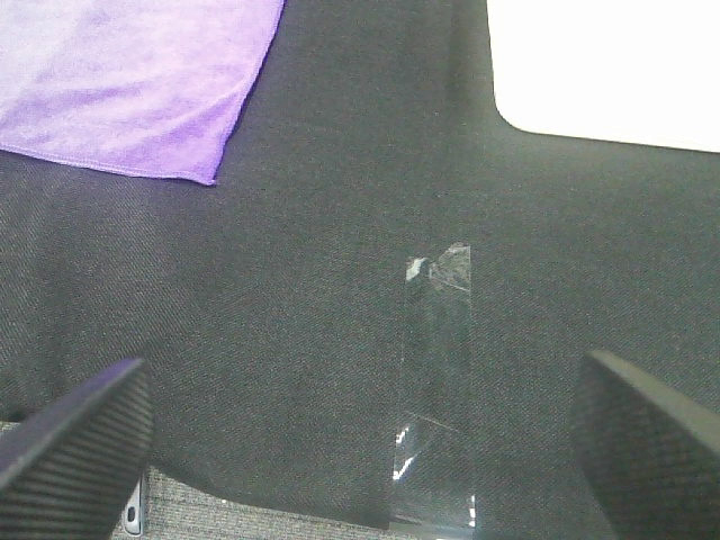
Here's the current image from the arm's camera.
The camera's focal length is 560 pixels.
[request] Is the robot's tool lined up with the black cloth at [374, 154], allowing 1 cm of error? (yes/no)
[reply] No.
